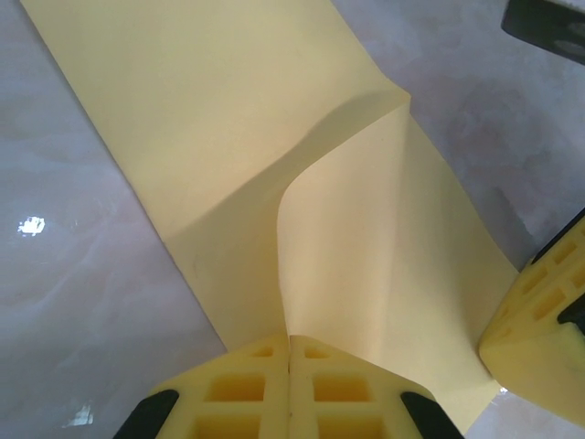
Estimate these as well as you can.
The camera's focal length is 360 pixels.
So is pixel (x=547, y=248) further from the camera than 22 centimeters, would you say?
no
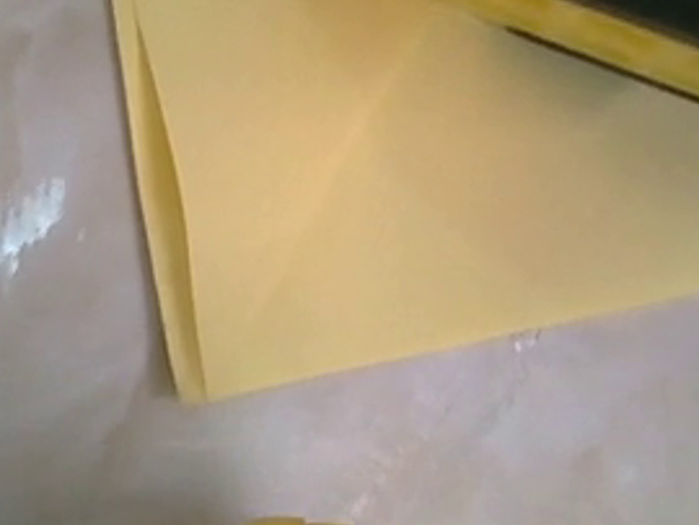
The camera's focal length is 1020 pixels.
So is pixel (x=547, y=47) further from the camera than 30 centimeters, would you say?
no
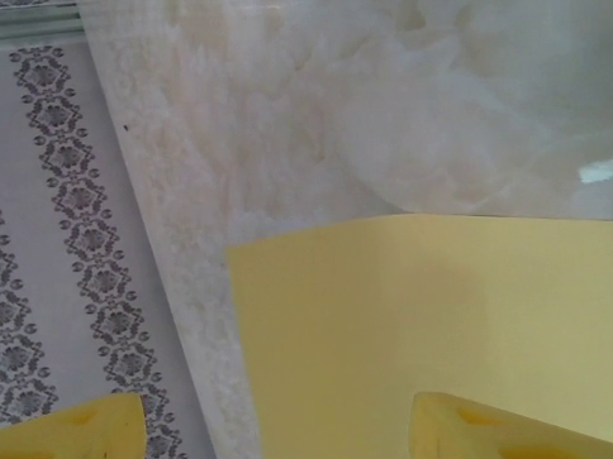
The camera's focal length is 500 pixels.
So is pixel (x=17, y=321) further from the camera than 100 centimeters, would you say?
no
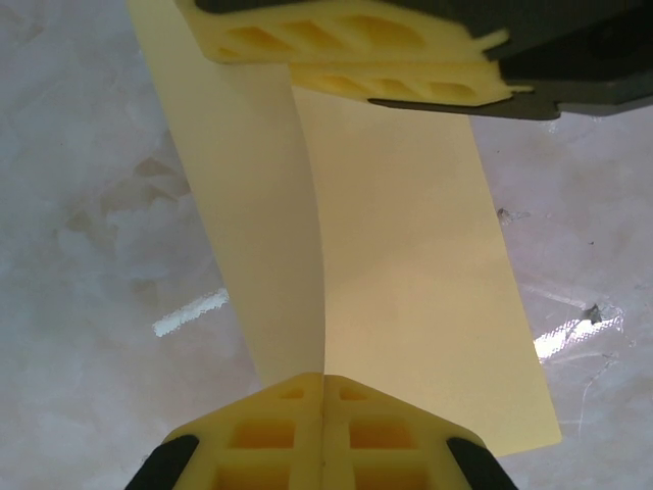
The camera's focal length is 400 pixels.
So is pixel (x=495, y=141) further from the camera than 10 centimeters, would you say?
yes
